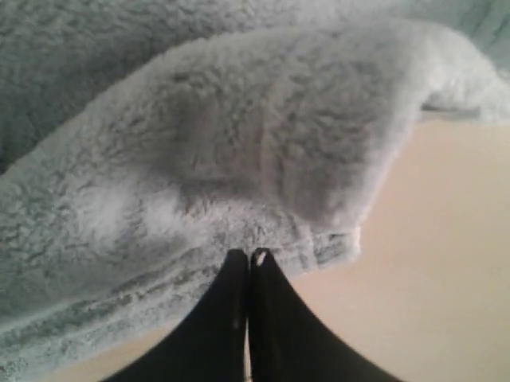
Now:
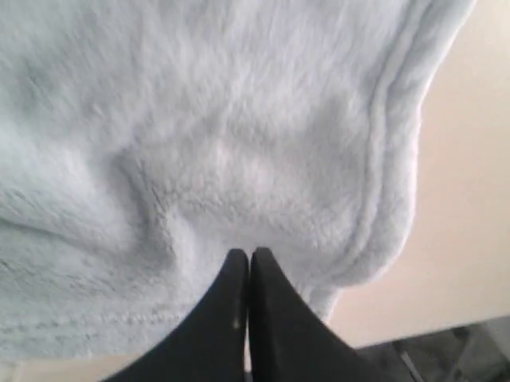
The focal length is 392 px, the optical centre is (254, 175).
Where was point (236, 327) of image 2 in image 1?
on the gripper
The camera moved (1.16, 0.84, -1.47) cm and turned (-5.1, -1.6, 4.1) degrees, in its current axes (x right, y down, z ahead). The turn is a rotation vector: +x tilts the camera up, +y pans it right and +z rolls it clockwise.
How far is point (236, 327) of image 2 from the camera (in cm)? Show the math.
Match in image 1: it moves with the camera, so can't triangulate
Estimated depth ~ 7.6 cm
